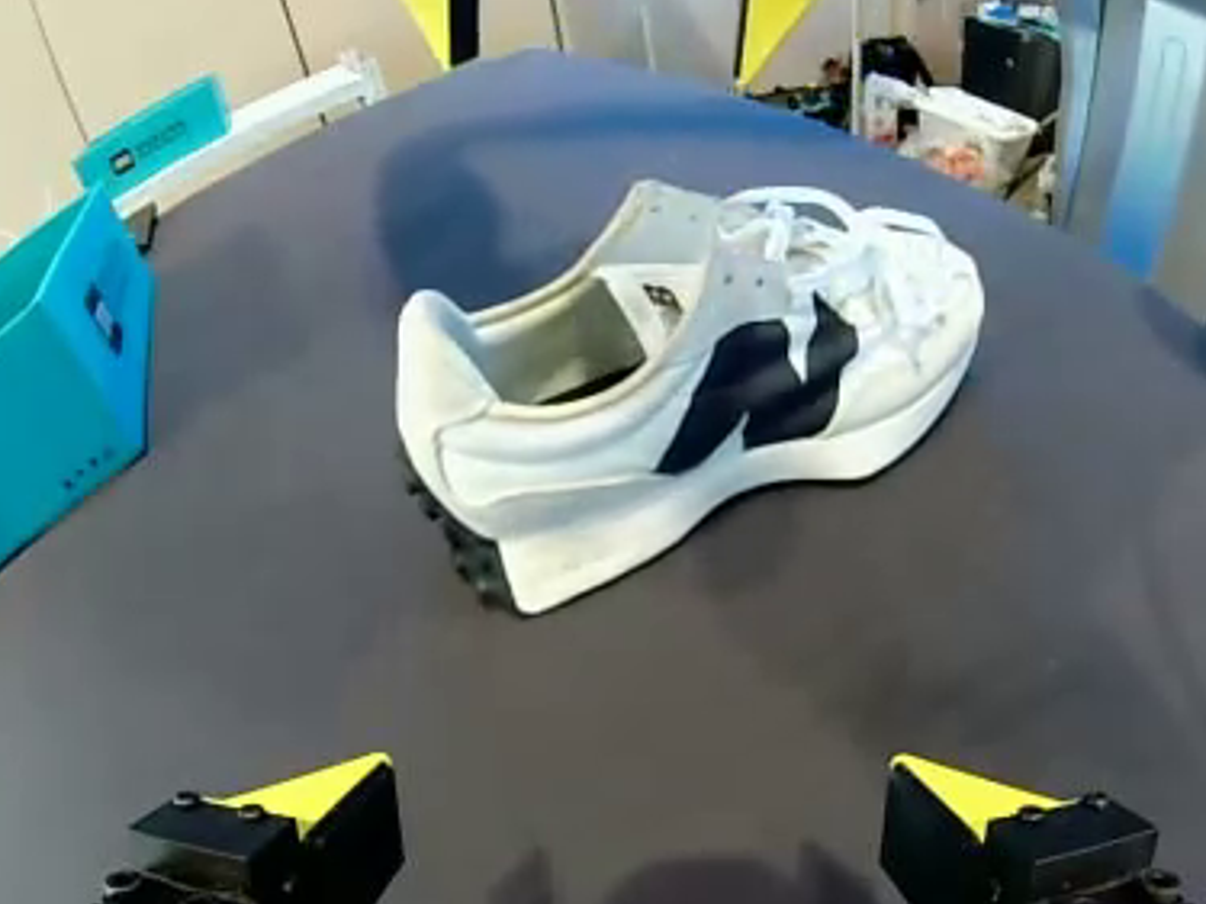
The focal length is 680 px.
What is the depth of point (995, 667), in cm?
23.1
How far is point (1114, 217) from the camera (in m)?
0.581
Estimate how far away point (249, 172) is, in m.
0.762
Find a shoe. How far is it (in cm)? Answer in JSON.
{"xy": [760, 336], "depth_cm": 24.0}
